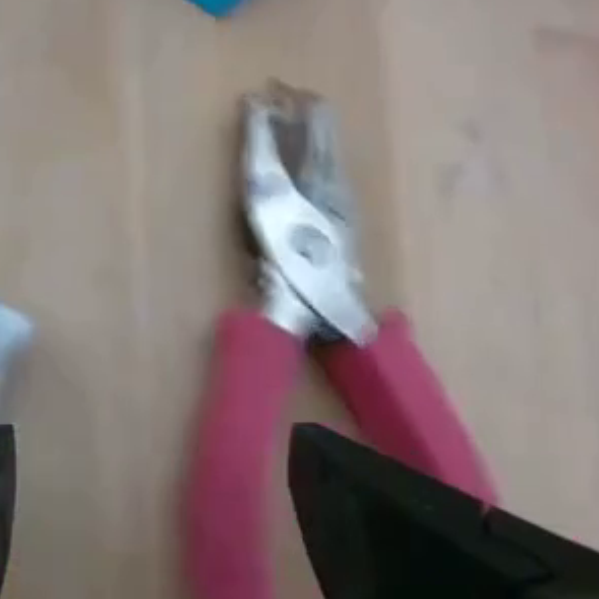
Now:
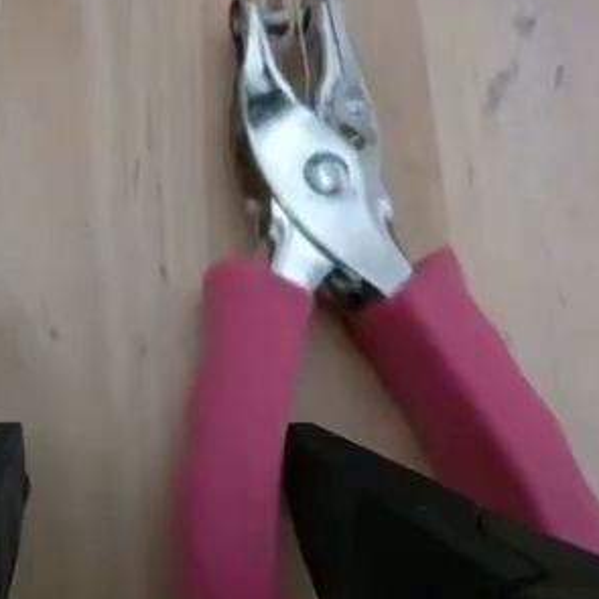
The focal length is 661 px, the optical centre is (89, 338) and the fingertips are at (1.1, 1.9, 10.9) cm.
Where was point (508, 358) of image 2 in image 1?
[437, 393]
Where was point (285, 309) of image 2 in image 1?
[276, 349]
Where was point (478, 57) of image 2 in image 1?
[432, 150]
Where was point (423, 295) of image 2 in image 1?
[377, 341]
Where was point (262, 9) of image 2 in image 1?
[267, 106]
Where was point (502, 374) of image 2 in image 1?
[431, 405]
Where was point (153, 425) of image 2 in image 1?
[170, 437]
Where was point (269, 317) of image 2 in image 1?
[264, 354]
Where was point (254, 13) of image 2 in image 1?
[261, 110]
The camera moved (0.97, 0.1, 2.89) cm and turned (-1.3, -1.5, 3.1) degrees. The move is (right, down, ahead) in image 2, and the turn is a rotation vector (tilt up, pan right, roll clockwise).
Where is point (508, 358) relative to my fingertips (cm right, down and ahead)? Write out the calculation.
In image 1: (437, 393)
Lens distortion: small
Without the rotation = (437, 393) rotated by (1.3, 1.5, -3.1) degrees = (461, 359)
Disparity in x = 461 - 508 = -47 px
Pixels from centre = 461 - 89 = 372 px
Depth = (focal length * move right - pixels from centre * move ahead) / disparity = (661 * 0.97 - 372 * 2.89) / (-47) = (641.17 - 1075.08) / (-47) = -433.91 / (-47) = 9.2 cm
Right of the camera = (x - centre x) * depth / focal length = (508 - 89) * 9.2 / 661 = 5.8 cm
Down from the camera = (y - centre y) * depth / focal length = (358 - 338) * 9.2 / 661 = 0.3 cm
From the fingertips = (right, down, depth) - fingertips = (5.8, 0.3, 9.2) - (1.1, 1.9, 10.9) = (4.7, -1.6, -1.7) cm
Between the fingers? no
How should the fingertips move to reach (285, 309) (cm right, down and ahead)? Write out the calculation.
In image 1: (276, 349)
Lens distortion: small, but there's too little parallax to triangulate reliably
Depth by eye ≈ 9.8 cm
Right of the camera = (x - centre x) * depth / focal length = (285 - 89) * 9.8 / 661 = 2.9 cm
Down from the camera = (y - centre y) * depth / focal length = (309 - 338) * 9.8 / 661 = -0.4 cm
From the fingertips = (right, down, depth) - fingertips = (2.9, -0.4, 9.8) - (1.1, 1.9, 10.9) = (1.8, -2.3, -1.1) cm
Between the fingers? no
